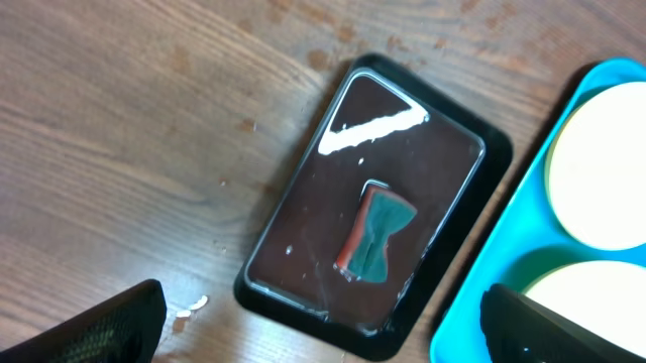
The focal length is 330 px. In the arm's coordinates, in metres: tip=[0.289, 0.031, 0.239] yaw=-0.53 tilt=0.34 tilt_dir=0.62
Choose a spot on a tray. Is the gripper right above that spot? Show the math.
Tray: pixel (530, 246)
Where the gripper would land: (288, 181)
Error right in the picture ≈ 0.285 m
Error up in the picture ≈ -0.080 m
Picture right, in the arm's axes = (cos(yaw), sin(yaw)) = (cos(-0.53), sin(-0.53)) = (0.863, -0.506)
Picture up, in the arm's axes = (-sin(yaw), cos(yaw)) = (0.506, 0.863)
Move = error right × picture right + error up × picture up = 0.285 × (0.863, -0.506) + (-0.080) × (0.506, 0.863) = (0.205, -0.213) m
New position = tip + move = (0.289, 0.031) + (0.205, -0.213) = (0.494, -0.182) m
Length of the move = √(0.205² + (-0.213)²) = 0.296 m
Lined up (within 0.02 m)? 0.296 ≥ 0.02, so no
